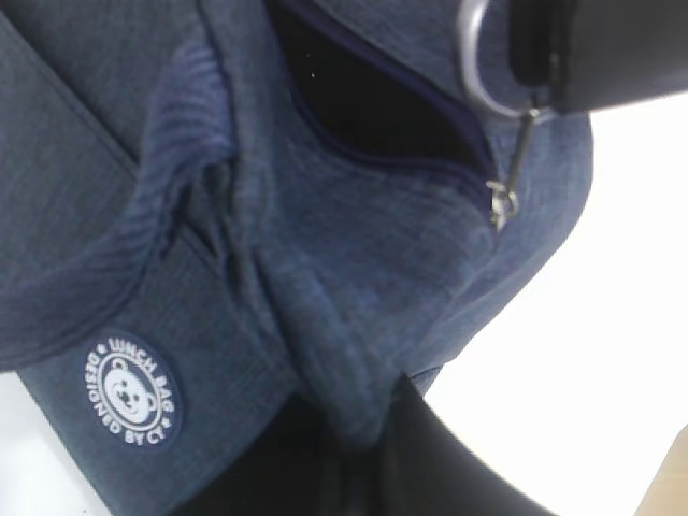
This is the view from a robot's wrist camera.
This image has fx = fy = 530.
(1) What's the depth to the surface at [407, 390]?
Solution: Depth: 0.094 m.
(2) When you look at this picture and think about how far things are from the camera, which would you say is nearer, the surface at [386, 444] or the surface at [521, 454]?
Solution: The surface at [386, 444], I think.
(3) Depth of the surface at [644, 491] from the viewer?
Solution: Its depth is about 0.290 m.
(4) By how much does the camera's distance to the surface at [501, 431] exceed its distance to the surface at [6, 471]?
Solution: Approximately 0.067 m.
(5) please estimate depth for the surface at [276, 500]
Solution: I'd estimate 0.063 m.
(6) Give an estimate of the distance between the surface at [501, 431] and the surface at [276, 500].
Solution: 0.247 m
